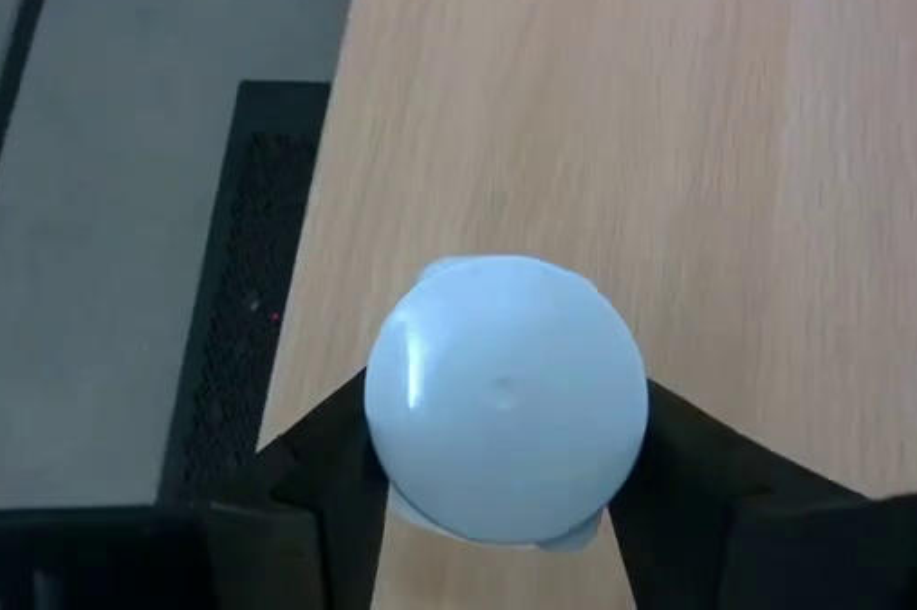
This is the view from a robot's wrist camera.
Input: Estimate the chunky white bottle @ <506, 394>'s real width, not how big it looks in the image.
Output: Close to 1.5in.
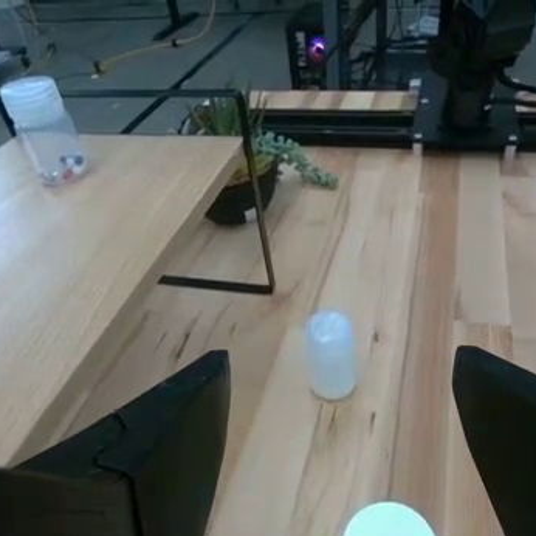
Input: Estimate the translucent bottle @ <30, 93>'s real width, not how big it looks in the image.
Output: Close to 1.4in.
